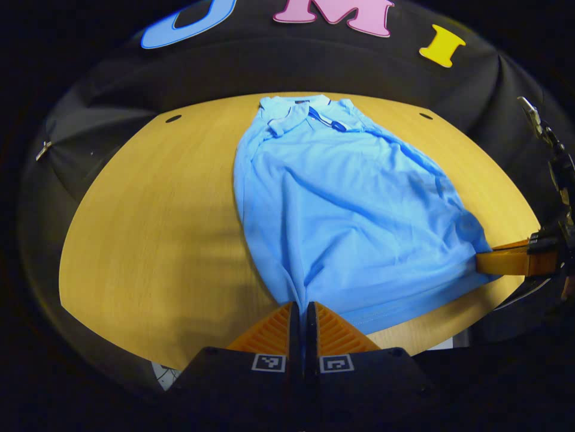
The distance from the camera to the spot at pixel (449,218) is 0.176 m.
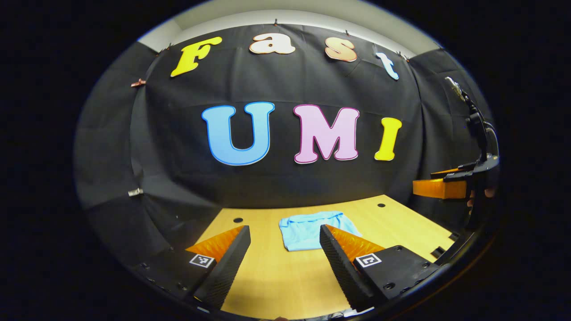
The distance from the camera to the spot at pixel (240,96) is 0.561 m.
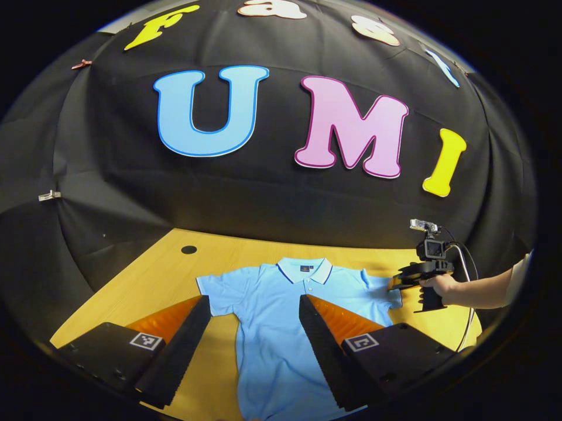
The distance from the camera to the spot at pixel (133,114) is 0.375 m.
